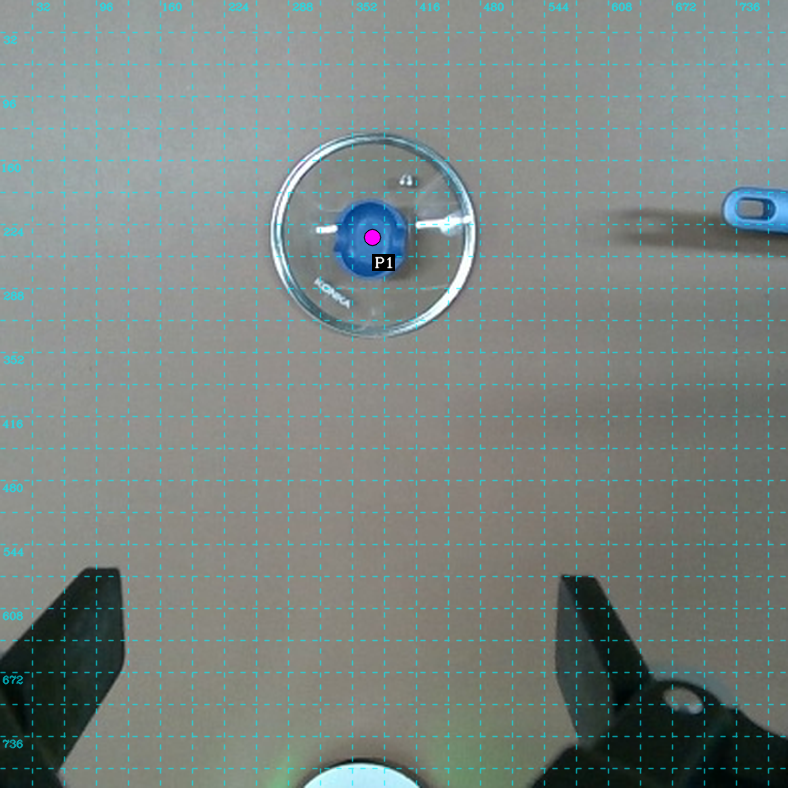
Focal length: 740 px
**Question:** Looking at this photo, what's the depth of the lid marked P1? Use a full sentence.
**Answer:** Seen from the camera, the lid marked P1 lies at a depth of 22.7 inches.

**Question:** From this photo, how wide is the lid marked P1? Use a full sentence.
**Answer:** The estimated width of the lid marked P1 is 6.8 inches.

